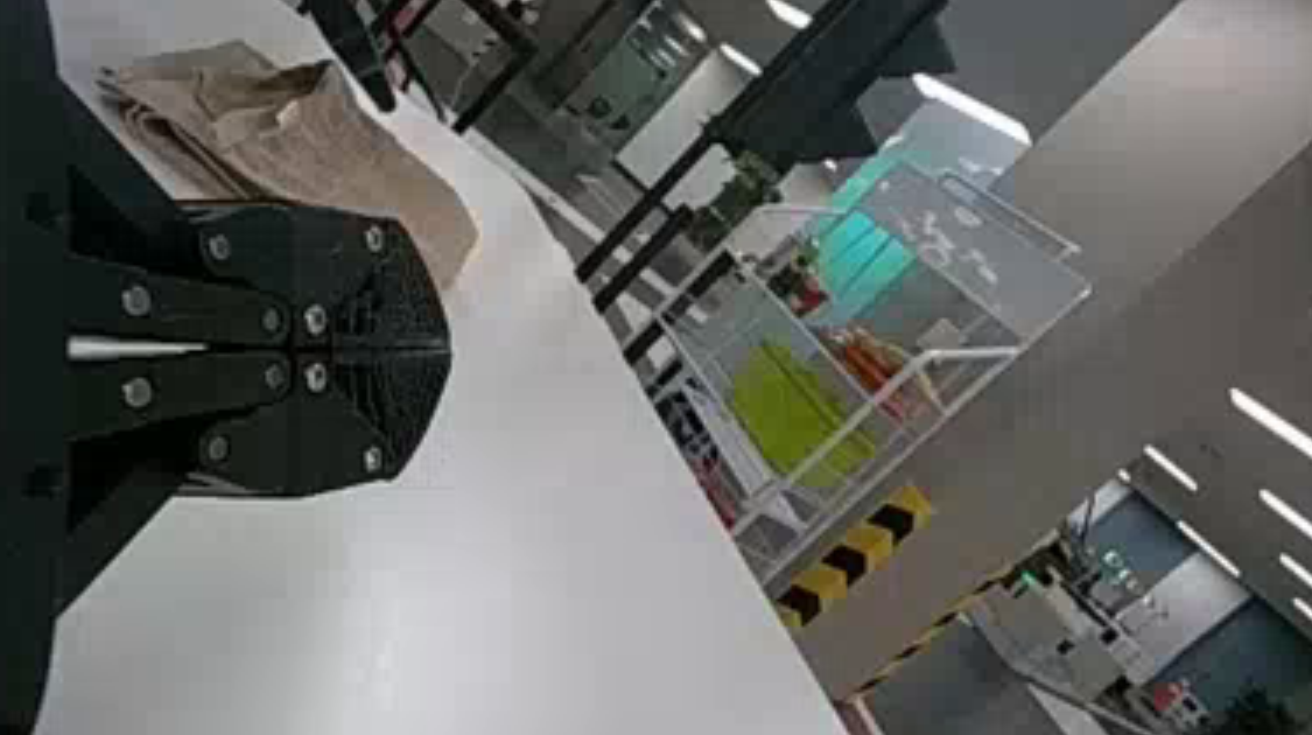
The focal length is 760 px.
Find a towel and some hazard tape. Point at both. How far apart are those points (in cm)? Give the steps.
Towel: pixel (264, 131), depth ≈ 44.8 cm
Hazard tape: pixel (865, 547), depth ≈ 224.9 cm
Offset across the image ≈ 104.2 cm
Depth offset = 224.9 - 44.8 = 180.1 cm
Total distance = sqrt(offset across the image^2 + depth offset^2) = sqrt(104.2^2 + 180.1^2) = 208.1 cm
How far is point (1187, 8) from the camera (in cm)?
240.0
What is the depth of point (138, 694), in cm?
20.5
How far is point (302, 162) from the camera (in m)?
0.467
